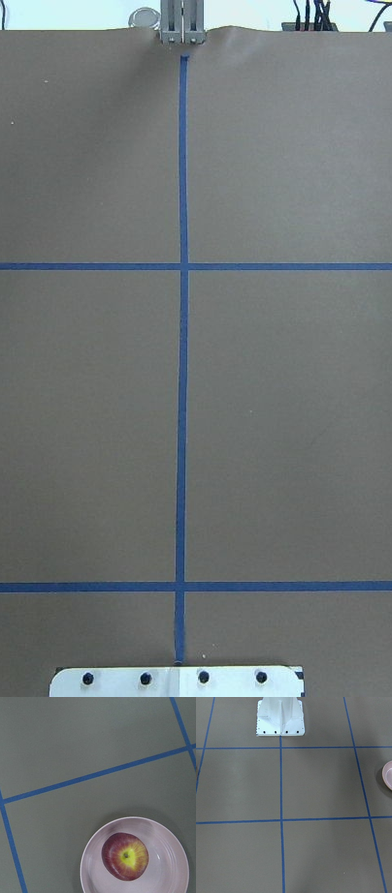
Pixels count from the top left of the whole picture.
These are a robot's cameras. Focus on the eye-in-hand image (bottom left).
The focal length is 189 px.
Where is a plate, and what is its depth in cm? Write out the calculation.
Location: (173, 868)
Opposite edges: (82, 855), (185, 855)
Span in the image = 185 - 82 = 103 px
Actual span ~ 19.1 cm
Distance from the camera = focal length * actual span / span in the image = 189 * 19.1 / 103 = 35.0 cm
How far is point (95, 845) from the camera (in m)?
0.362
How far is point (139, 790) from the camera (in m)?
0.385
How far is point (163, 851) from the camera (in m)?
0.367
